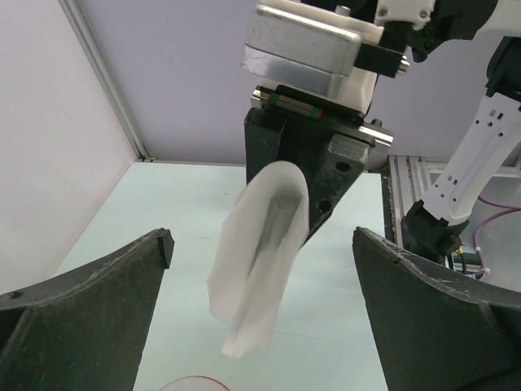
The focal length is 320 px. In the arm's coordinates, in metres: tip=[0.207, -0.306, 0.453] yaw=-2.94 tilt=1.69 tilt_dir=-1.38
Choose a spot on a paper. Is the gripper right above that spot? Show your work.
Paper: at (236, 281)
Going straight down, the gripper lands at: (265, 263)
Error right in the picture ≈ -0.017 m
Error up in the picture ≈ -0.004 m
Picture right, in the arm's axes = (cos(yaw), sin(yaw)) = (cos(-2.94), sin(-2.94)) = (-0.980, -0.200)
Picture up, in the arm's axes = (-sin(yaw), cos(yaw)) = (0.200, -0.980)
Move = error right × picture right + error up × picture up = -0.017 × (-0.980, -0.200) + (-0.004) × (0.200, -0.980) = (0.016, 0.007) m
Goal = tip + move = (0.207, -0.306) + (0.016, 0.007) = (0.223, -0.299) m
Distance to move = √(0.016² + 0.007²) = 0.017 m
Lined up (within 0.02 m)? 0.017 < 0.02, so yes
